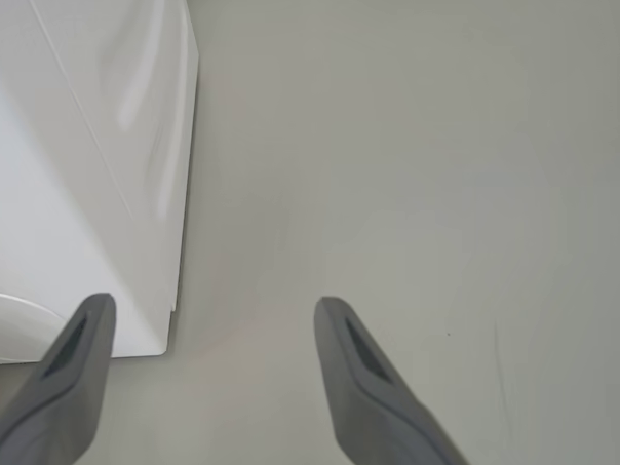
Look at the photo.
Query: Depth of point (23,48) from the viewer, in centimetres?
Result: Point (23,48) sits about 19.0cm away.
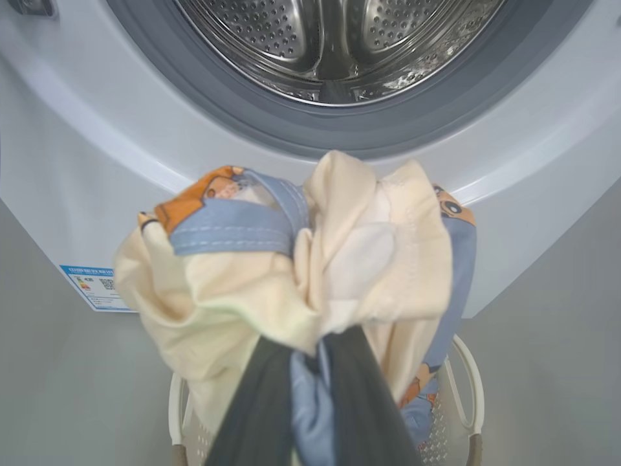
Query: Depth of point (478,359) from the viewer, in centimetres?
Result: Point (478,359) sits about 48.5cm away.
